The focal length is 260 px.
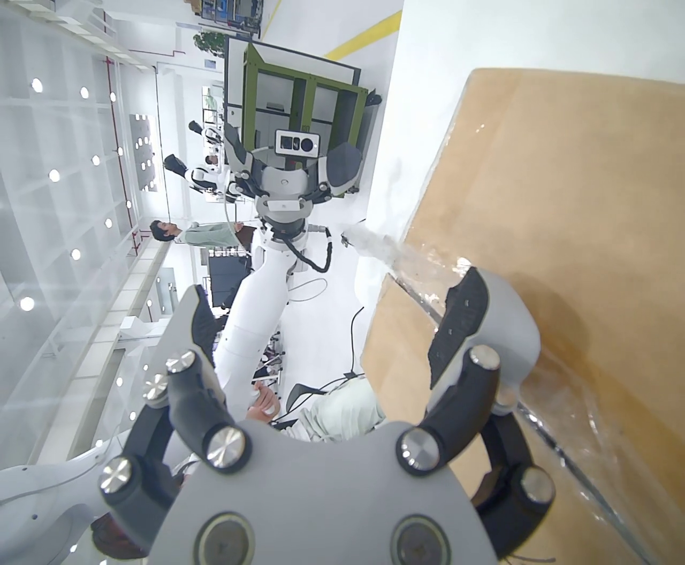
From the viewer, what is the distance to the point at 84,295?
4796mm

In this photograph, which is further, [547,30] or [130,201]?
[130,201]

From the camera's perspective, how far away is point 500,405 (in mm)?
72

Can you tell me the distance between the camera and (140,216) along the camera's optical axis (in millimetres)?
6138

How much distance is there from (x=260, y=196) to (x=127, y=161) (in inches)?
297.02

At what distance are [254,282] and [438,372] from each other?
0.366 metres

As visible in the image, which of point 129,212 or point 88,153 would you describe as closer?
point 88,153

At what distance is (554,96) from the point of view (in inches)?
3.51

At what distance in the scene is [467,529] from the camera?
1.69 inches

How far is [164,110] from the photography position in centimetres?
531.5

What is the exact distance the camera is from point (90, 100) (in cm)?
451.8

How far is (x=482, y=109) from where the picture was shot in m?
0.116

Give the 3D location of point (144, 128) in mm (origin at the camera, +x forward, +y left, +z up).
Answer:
(5486, 4236, 3333)

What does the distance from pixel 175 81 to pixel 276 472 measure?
7.416m

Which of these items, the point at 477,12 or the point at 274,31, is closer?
the point at 477,12

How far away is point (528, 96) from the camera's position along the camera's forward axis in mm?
98

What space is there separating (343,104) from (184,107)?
5.690 meters

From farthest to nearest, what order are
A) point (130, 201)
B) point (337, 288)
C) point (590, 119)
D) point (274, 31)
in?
point (130, 201) > point (274, 31) > point (337, 288) > point (590, 119)

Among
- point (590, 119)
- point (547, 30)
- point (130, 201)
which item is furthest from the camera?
point (130, 201)

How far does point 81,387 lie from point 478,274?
6.526 m

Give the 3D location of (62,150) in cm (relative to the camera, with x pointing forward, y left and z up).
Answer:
(398.9, 460.2, 214.6)

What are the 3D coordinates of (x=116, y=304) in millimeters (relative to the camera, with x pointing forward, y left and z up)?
(5733, 4984, -688)

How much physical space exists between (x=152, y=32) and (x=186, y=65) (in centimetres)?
84.7
